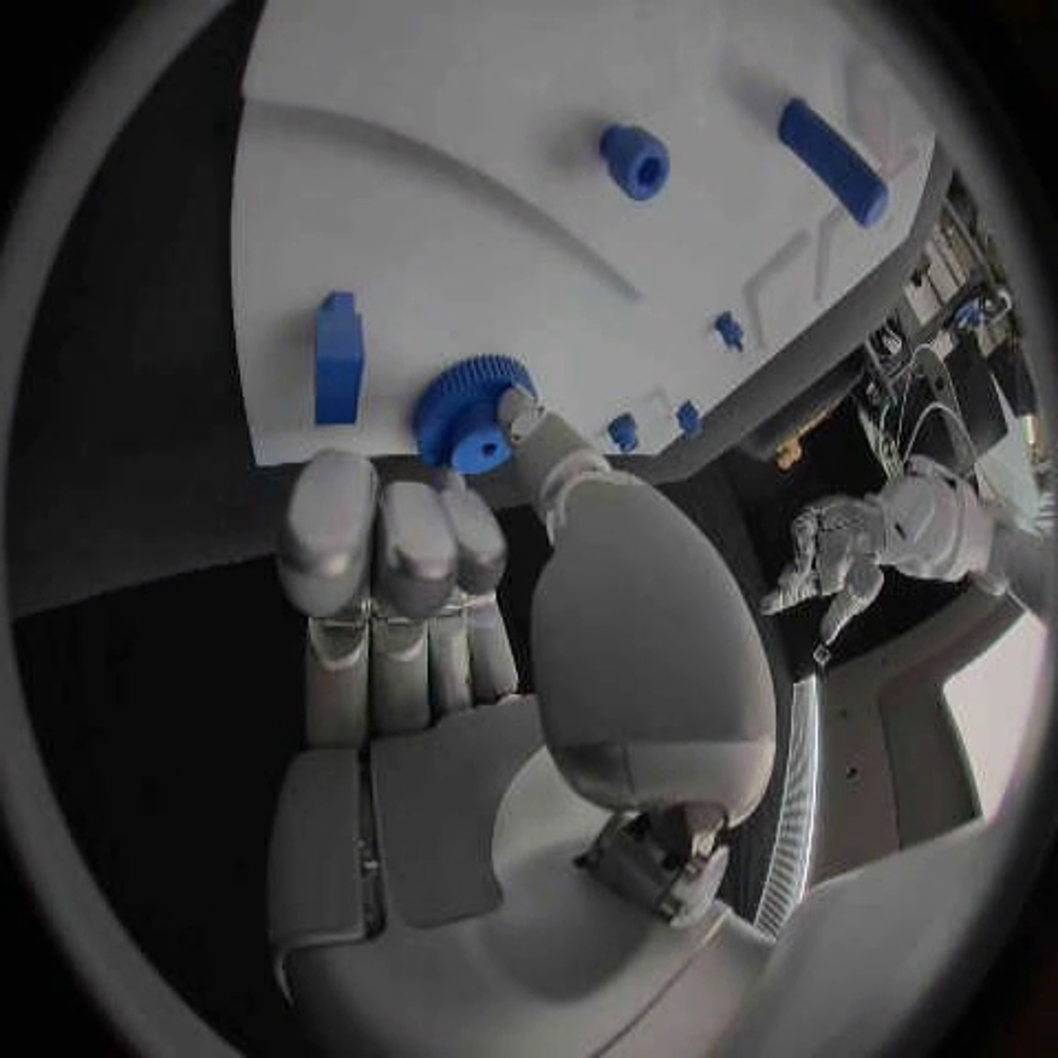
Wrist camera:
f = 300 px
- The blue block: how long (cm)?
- It comes to about 3 cm.
